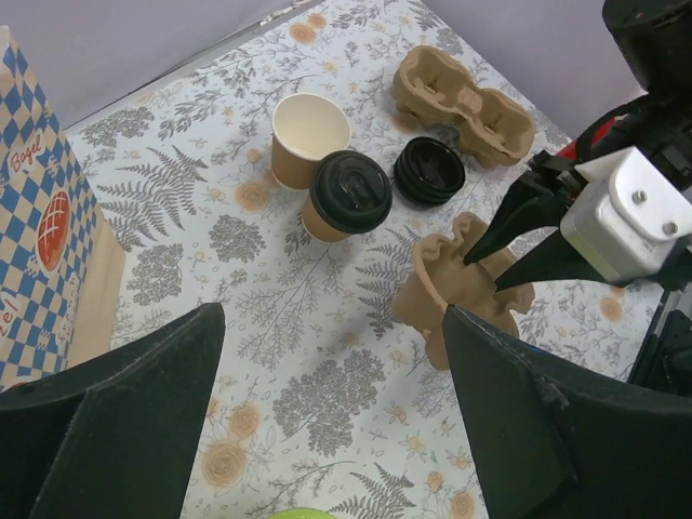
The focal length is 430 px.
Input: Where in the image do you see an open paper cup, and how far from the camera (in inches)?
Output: [310, 134], 18.3 in
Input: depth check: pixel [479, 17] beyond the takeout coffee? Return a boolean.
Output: true
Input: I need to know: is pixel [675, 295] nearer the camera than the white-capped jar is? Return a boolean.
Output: not in frame
